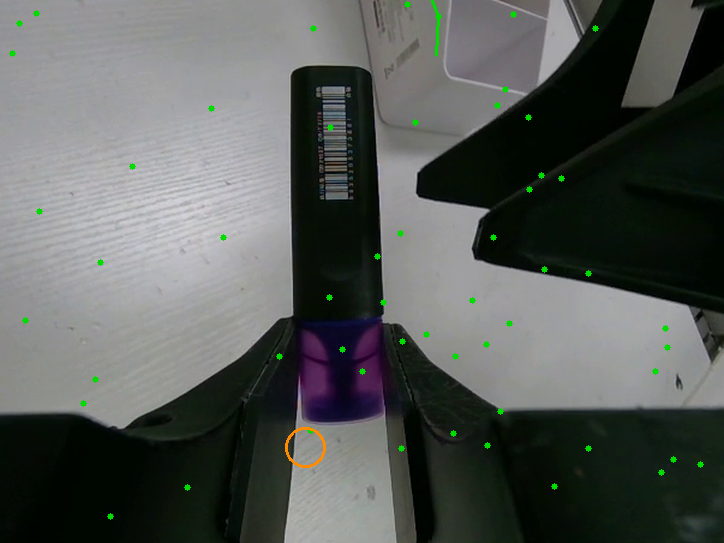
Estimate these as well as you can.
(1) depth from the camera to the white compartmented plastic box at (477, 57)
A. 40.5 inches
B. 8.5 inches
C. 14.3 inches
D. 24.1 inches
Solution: C
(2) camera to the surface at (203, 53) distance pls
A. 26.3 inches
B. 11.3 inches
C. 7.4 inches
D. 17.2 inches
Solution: B
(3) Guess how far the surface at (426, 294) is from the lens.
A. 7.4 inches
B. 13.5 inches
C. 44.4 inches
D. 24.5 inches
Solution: B
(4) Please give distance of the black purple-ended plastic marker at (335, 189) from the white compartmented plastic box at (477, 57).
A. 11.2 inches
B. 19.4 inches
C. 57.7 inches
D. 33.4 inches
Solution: A
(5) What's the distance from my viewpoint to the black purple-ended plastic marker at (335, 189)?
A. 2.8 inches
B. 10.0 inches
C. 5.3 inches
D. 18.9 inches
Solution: C
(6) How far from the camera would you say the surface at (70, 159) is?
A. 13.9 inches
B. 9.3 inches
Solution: B
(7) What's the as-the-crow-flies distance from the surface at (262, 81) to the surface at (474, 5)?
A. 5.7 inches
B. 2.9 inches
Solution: A
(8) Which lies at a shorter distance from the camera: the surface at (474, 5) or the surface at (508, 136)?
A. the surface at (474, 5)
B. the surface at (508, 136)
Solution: B
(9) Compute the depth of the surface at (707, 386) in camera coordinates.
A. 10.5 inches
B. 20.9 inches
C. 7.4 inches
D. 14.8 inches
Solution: B
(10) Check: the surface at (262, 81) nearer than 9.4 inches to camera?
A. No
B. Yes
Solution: A
